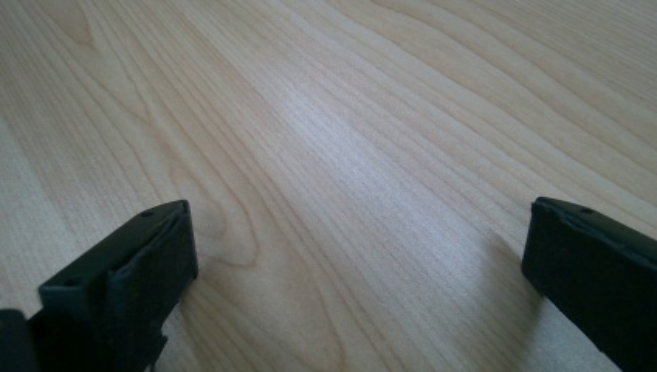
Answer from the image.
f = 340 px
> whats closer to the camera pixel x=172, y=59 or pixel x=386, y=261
pixel x=386, y=261
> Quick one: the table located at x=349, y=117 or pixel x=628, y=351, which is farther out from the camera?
the table located at x=349, y=117
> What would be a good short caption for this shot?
An open black gripper over a bare wood-grain surface.
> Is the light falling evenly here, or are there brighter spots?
It's uneven, with a soft, pale sheen near the middle and dimmer areas elsewhere.
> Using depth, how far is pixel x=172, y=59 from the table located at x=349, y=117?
75 mm
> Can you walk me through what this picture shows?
A pale wood-grain surface fills the view, with nothing resting on it. Two dark gripper fingers reach in from the lower left and the right edge, with an open gap between them.
